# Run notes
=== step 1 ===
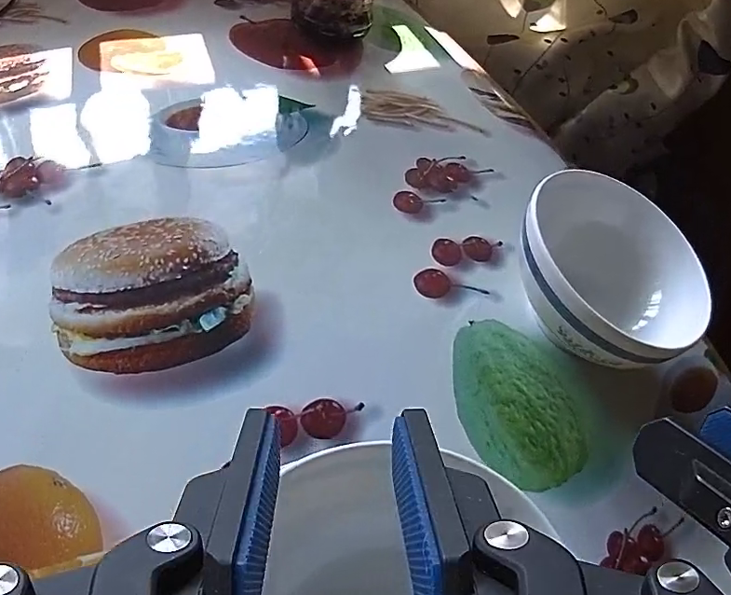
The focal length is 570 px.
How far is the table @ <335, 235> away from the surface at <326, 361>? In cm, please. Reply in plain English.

I'd say 7.6 centimeters.

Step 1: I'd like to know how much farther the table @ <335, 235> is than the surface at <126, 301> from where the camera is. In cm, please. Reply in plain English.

Just about 5.7 centimeters.

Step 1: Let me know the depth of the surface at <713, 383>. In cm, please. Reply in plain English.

Close to 30.9 centimeters.

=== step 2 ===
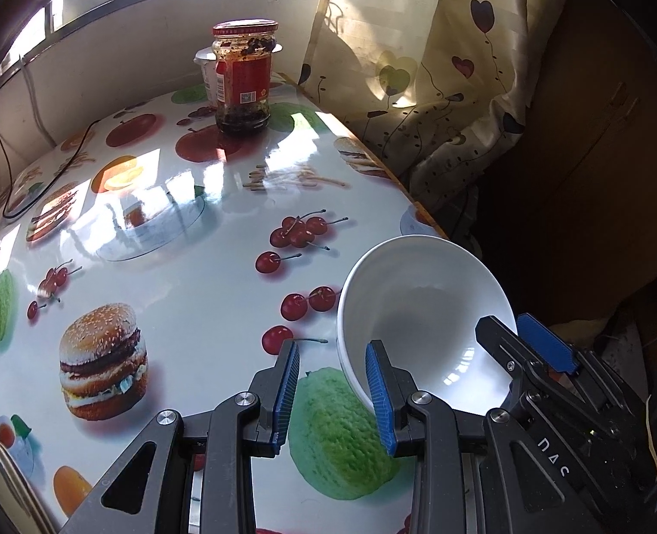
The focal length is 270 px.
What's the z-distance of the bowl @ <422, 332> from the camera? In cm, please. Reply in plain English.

I'd say 15.6 centimeters.

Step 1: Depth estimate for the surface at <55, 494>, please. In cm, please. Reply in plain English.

Estimated at 18.3 centimeters.

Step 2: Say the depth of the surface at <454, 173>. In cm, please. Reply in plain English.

40.4 centimeters or so.

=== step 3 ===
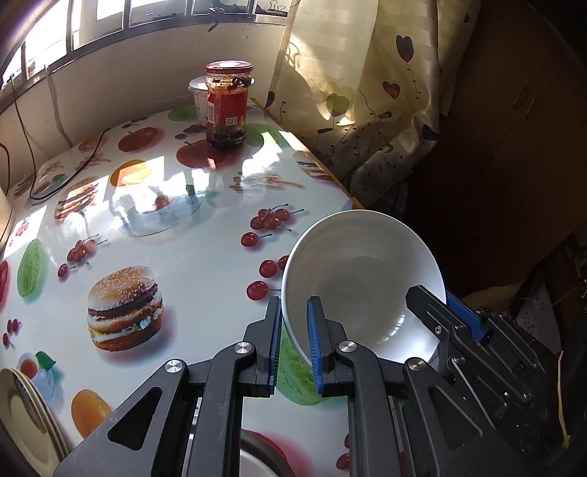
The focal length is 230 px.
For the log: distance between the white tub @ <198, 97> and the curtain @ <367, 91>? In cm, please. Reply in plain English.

Close to 35.4 centimeters.

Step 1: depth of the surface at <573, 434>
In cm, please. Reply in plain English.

It's about 26.3 centimeters away.

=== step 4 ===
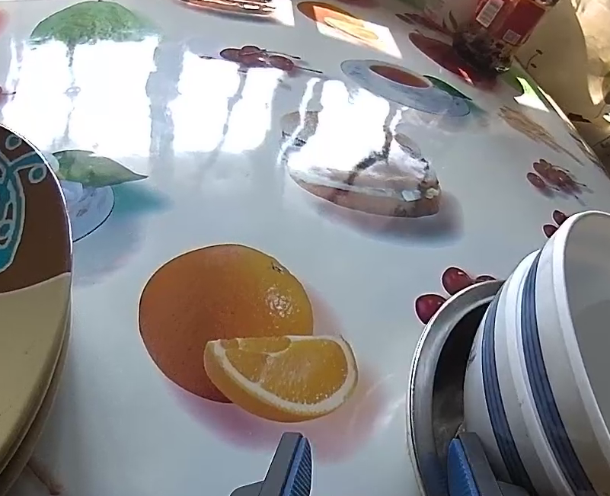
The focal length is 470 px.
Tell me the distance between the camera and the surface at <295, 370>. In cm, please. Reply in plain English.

That's 16.0 centimeters.

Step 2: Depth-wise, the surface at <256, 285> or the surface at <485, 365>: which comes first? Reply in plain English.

It looks like the surface at <485, 365> is nearer.

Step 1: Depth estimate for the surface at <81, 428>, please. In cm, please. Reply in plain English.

Around 20.1 centimeters.

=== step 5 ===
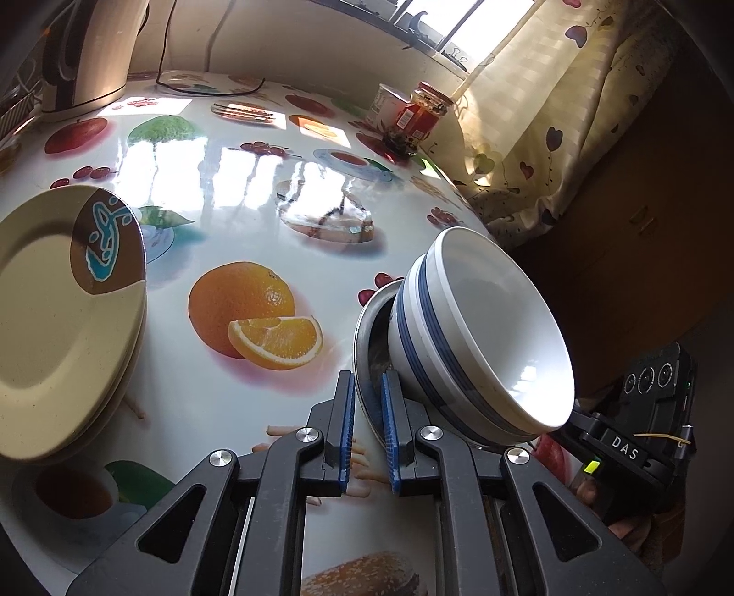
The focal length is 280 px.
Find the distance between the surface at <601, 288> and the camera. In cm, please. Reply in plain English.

It's 72.0 centimeters away.

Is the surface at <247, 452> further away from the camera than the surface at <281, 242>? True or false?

false

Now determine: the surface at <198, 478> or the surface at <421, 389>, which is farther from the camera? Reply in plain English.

The surface at <421, 389> is further away.

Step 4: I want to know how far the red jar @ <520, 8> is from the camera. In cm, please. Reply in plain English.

The red jar @ <520, 8> sits about 37.4 centimeters away.

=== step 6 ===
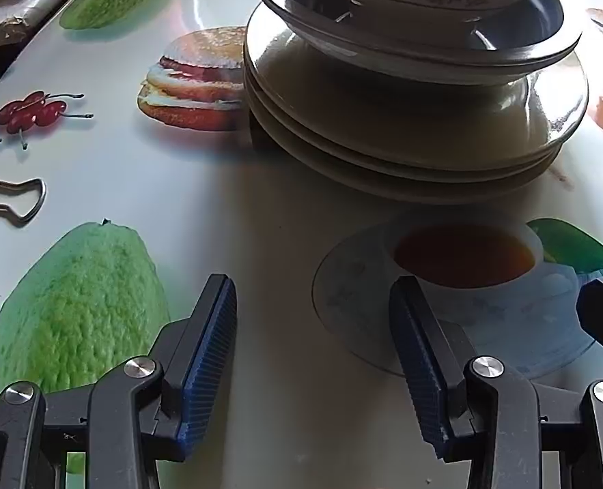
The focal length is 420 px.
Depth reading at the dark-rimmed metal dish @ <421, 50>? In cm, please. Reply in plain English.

Looks like 10.2 centimeters.

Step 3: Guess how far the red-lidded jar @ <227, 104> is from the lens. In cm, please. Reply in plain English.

The red-lidded jar @ <227, 104> sits about 25.5 centimeters away.

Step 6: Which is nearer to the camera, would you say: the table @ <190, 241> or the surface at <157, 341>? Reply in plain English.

The surface at <157, 341>, by the look of it.

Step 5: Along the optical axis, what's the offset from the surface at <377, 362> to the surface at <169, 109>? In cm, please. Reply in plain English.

The surface at <169, 109> is 8.3 centimeters farther back.

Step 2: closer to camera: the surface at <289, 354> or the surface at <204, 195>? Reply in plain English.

The nearer one is the surface at <289, 354>.

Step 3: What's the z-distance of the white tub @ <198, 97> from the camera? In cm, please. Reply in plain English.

I'd estimate 29.5 centimeters.

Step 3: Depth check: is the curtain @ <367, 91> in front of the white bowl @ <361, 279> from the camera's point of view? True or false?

false

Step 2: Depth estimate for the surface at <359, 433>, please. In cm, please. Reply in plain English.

14.0 centimeters.

